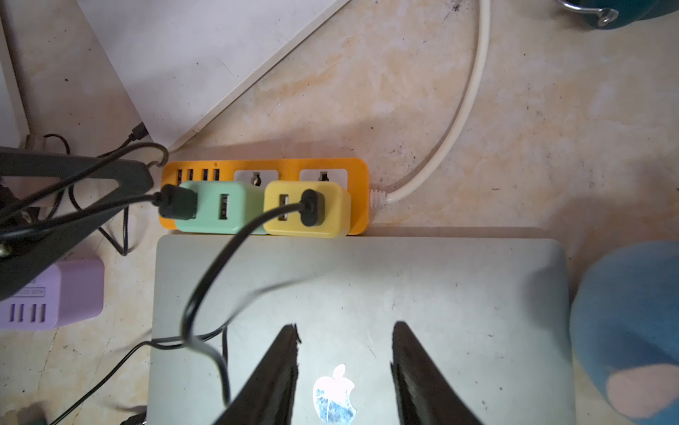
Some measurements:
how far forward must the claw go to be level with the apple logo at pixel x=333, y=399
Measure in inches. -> Approx. 1.2 inches
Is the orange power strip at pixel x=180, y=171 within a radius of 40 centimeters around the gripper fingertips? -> Yes
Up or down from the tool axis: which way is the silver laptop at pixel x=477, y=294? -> Down
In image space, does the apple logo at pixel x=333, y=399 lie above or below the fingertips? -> Below
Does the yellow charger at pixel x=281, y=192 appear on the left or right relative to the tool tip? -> Left
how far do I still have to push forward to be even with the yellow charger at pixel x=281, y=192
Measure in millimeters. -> Approx. 51 millimeters
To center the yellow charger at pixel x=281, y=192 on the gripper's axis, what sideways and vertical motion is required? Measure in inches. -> 1.3 inches left / 1.6 inches up
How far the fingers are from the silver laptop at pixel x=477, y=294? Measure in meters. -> Approx. 0.110 meters
